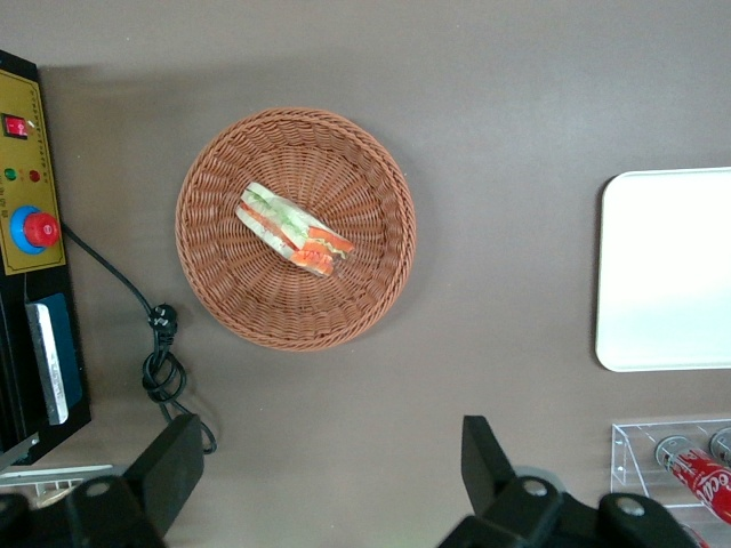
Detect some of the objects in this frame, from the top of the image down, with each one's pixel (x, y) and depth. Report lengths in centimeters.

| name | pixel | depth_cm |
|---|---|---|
| round wicker basket | [321, 161] | 56.0 |
| yellow black control box | [30, 228] | 51.9 |
| wrapped sandwich | [294, 233] | 47.2 |
| white tray | [664, 298] | 58.4 |
| red soda can | [692, 466] | 57.0 |
| clear plastic bin | [635, 468] | 62.8 |

